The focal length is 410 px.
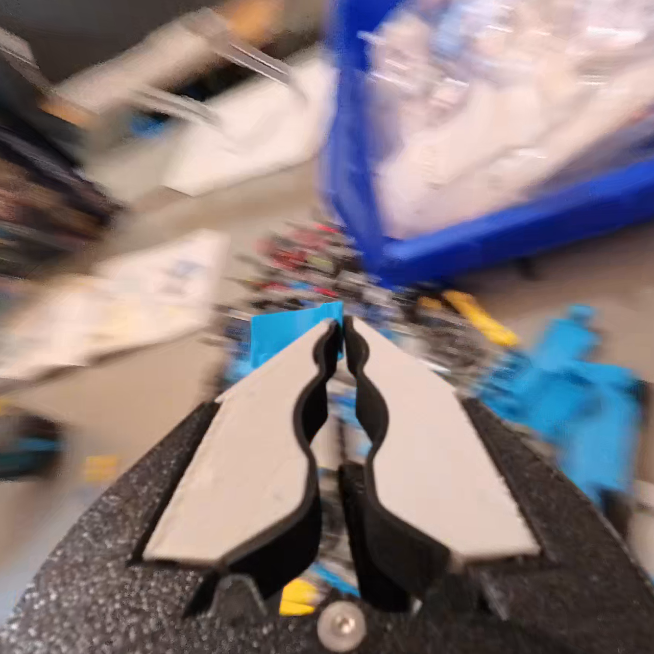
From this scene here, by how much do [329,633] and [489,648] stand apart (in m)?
0.019

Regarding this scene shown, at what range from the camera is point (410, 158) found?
0.274 meters

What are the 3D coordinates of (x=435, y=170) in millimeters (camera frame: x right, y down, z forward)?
(67, -93, 254)

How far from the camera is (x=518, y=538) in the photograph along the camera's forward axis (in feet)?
0.202

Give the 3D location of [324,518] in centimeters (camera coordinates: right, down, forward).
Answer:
(-0.1, 11.3, 23.1)

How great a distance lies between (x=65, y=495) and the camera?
37.9cm

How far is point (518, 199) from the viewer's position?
25.3cm

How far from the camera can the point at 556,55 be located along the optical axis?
223mm

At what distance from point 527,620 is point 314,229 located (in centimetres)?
37.0

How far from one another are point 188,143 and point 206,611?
68.3 centimetres

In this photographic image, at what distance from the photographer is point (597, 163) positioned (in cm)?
24.9

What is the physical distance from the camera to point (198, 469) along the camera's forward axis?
77 mm

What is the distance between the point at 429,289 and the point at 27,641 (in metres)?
0.270

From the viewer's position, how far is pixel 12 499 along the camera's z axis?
416 millimetres

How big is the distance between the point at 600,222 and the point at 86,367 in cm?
49.8

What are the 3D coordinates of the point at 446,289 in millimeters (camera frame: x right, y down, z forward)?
(85, -25, 285)

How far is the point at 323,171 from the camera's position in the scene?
248 mm
